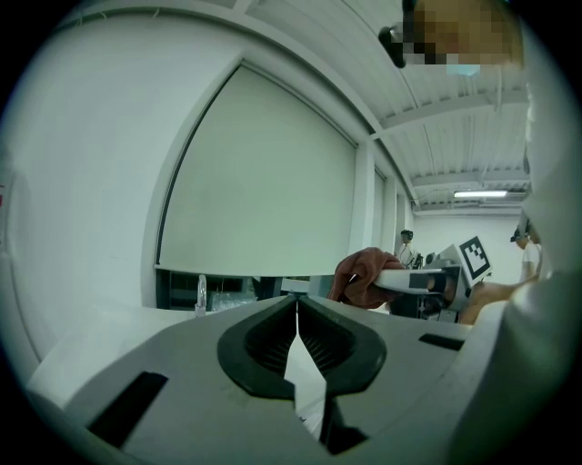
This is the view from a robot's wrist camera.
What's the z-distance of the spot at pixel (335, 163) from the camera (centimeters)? ~120.9 cm.
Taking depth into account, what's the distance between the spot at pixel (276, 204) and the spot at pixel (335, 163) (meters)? ~0.776 m.
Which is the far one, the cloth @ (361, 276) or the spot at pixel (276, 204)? The spot at pixel (276, 204).
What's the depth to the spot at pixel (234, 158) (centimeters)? ~71.6 cm.
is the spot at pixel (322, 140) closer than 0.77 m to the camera No.
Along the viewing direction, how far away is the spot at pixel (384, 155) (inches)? ~64.1 in.
